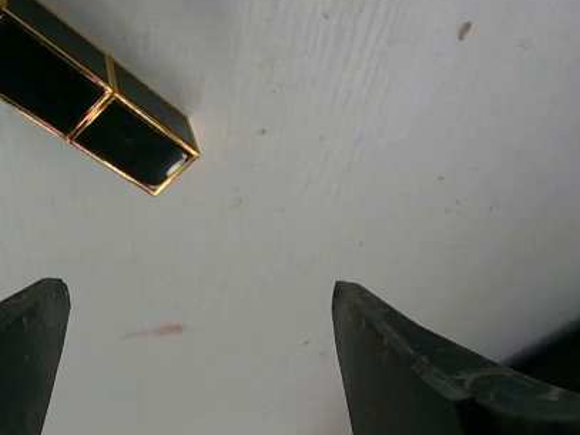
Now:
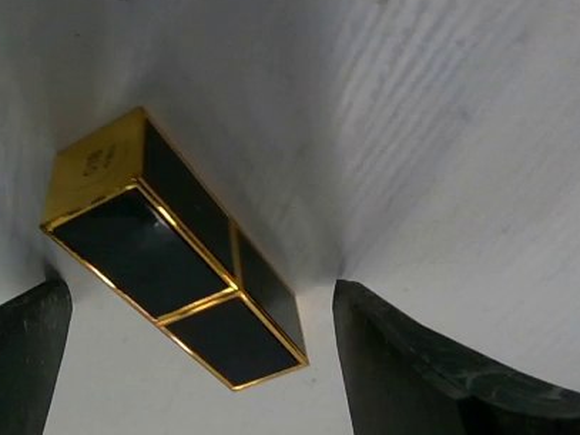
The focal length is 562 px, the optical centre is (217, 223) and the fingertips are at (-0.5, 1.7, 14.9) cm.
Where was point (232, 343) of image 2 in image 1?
[133, 145]
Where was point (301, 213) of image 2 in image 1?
[157, 37]
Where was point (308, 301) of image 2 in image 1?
[201, 121]
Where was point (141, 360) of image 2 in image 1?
[92, 209]
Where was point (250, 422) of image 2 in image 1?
[206, 257]
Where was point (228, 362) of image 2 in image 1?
[137, 166]
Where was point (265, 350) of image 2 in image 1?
[160, 147]
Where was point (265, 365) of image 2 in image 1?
[167, 162]
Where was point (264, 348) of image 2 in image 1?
[159, 146]
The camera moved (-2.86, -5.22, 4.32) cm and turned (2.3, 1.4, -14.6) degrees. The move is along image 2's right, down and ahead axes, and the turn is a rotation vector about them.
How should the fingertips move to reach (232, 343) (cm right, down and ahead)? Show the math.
In image 1: (133, 145)
Lens distortion: small
Corrected for the turn = (133, 145) rotated by (-2.3, -1.4, 14.6) degrees = (139, 147)
Disparity in y = 147 - 343 = -196 px
Pixels from centre = 147 - 223 = -76 px
Depth = (focal length · move down - pixels from centre · move ahead) / disparity = (562 · (-5.22) - (-76) · 4.32) / (-196) = (-2933.64 - (-328.32)) / (-196) = -2605.32 / (-196) = 13.3 cm
Right of the camera = (x - centre x) · depth / focal length = (232 - 217) · 13.3 / 562 = 0.4 cm
Down from the camera = (y - centre y) · depth / focal length = (343 - 223) · 13.3 / 562 = 2.8 cm
From the fingertips = (right, down, depth) - fingertips = (0.4, 2.8, 13.3) - (-0.5, 1.7, 14.9) = (0.9, 1.1, -1.6) cm
Between the fingers? yes
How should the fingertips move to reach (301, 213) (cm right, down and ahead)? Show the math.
In image 1: (157, 37)
Lens distortion: small
Corrected for the turn = (157, 37) rotated by (-2.3, -1.4, 14.6) degrees = (190, 50)
Disparity in y = 50 - 213 = -163 px
Pixels from centre = 50 - 223 = -173 px
Depth = (focal length · move down - pixels from centre · move ahead) / disparity = (562 · (-5.22) - (-173) · 4.32) / (-163) = (-2933.64 - (-747.36)) / (-163) = -2186.28 / (-163) = 13.4 cm
Right of the camera = (x - centre x) · depth / focal length = (301 - 217) · 13.4 / 562 = 2.0 cm
Down from the camera = (y - centre y) · depth / focal length = (213 - 223) · 13.4 / 562 = -0.2 cm
From the fingertips = (right, down, depth) - fingertips = (2.0, -0.2, 13.4) - (-0.5, 1.7, 14.9) = (2.5, -1.9, -1.5) cm
Between the fingers? no
